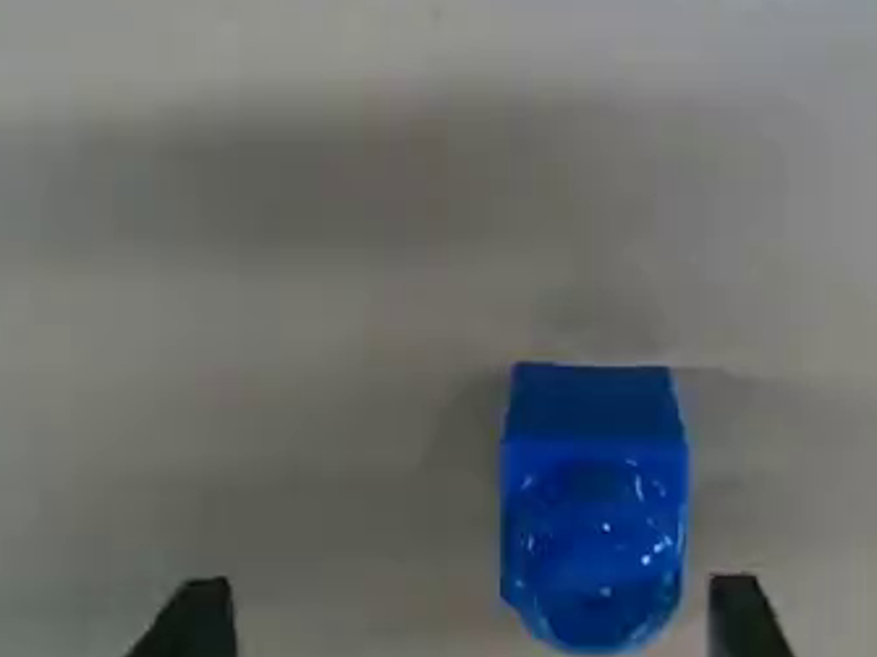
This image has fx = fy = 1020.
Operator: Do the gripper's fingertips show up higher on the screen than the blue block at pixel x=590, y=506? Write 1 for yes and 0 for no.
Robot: 0
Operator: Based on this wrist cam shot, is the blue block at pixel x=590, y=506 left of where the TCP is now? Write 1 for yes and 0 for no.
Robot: 0
